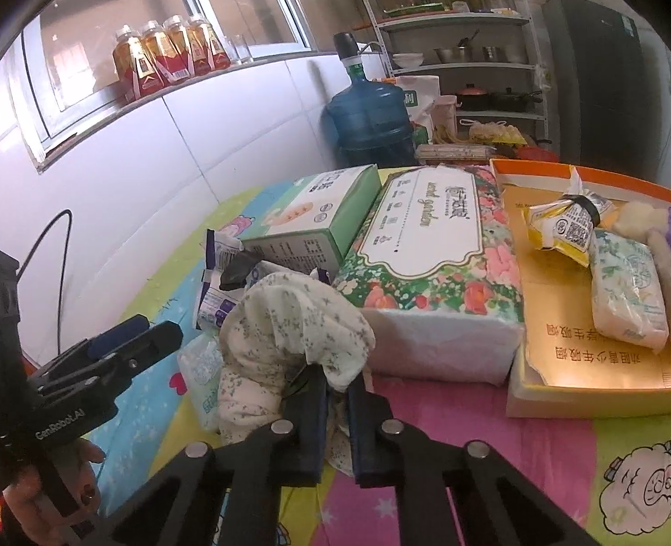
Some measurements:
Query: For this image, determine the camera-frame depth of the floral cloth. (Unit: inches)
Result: ~4.1 inches
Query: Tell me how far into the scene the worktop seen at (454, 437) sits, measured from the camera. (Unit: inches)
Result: ~4.0 inches
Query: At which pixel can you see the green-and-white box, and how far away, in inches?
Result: (314, 220), 5.8 inches
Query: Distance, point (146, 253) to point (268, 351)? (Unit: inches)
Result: ~15.6 inches
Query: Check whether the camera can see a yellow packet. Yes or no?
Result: Yes
